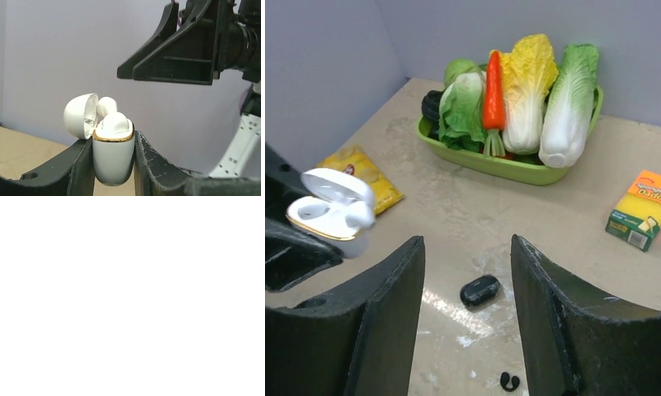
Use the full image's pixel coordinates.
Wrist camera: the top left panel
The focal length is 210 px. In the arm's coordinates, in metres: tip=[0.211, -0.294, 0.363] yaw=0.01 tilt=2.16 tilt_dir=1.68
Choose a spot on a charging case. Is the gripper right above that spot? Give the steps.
Charging case: pixel (111, 159)
Where the gripper would land: (114, 135)
Error right in the image ≈ -0.001 m
Error up in the image ≈ -0.040 m
Image right, in the arm's axes = (cos(yaw), sin(yaw)) = (cos(0.01), sin(0.01)) = (1.000, 0.010)
Image up, in the arm's axes = (-sin(yaw), cos(yaw)) = (-0.010, 1.000)
Move = error right * image right + error up * image up = -0.001 * (1.000, 0.010) + (-0.040) * (-0.010, 1.000) = (-0.001, -0.040) m
Goal = tip + move = (0.211, -0.294) + (-0.001, -0.040) = (0.210, -0.334) m
Length of the move = sqrt((-0.001)^2 + (-0.040)^2) = 0.040 m
Lined up (within 0.02 m)? 0.040 >= 0.02, so no
